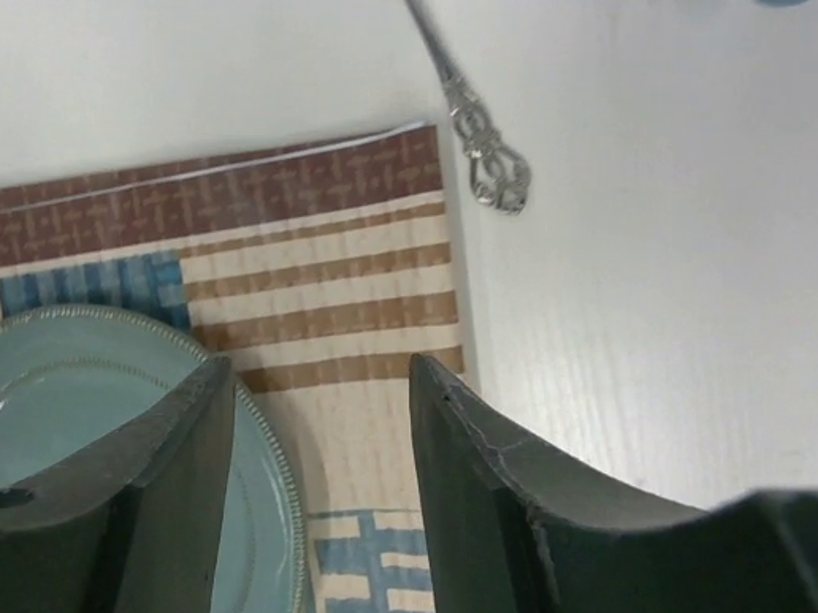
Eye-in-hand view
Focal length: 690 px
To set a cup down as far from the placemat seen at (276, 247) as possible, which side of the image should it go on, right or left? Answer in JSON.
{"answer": "right"}
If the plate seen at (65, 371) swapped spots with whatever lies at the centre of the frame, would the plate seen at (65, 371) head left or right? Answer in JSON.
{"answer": "right"}
